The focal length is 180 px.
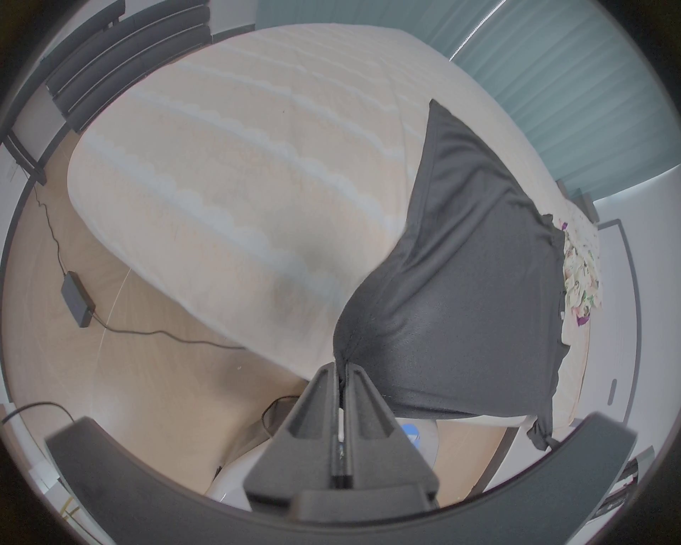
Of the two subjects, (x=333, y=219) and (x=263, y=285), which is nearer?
(x=263, y=285)

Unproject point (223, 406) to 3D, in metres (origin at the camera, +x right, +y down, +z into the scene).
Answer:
(-0.345, 0.401, 0.421)

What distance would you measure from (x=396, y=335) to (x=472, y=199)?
0.199m

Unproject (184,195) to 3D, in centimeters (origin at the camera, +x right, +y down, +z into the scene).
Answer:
(-11.2, -5.5, 10.3)

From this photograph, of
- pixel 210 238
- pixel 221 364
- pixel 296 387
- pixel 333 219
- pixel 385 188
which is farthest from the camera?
pixel 296 387

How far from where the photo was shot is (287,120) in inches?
5.49

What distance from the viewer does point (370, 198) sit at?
0.150 metres

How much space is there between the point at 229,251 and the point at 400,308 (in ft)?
0.436

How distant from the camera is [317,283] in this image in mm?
124

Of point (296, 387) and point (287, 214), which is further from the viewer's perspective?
point (296, 387)

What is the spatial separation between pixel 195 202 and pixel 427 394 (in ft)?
0.831

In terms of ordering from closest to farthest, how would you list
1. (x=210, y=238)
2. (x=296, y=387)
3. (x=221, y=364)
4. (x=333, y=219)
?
(x=210, y=238)
(x=333, y=219)
(x=221, y=364)
(x=296, y=387)

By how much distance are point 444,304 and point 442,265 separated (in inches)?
1.48

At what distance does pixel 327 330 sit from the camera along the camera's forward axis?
0.405ft

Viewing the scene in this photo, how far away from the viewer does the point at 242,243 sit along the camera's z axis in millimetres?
112

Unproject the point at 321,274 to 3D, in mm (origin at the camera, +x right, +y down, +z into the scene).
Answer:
(-12, 1, 126)

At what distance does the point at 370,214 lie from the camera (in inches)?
5.80

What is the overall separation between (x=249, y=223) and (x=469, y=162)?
299 millimetres

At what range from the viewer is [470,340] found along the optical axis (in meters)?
0.175

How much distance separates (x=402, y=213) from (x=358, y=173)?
0.054 meters

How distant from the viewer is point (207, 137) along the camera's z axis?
0.114 m

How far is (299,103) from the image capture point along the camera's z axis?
0.485 ft

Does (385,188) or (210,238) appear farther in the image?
(385,188)
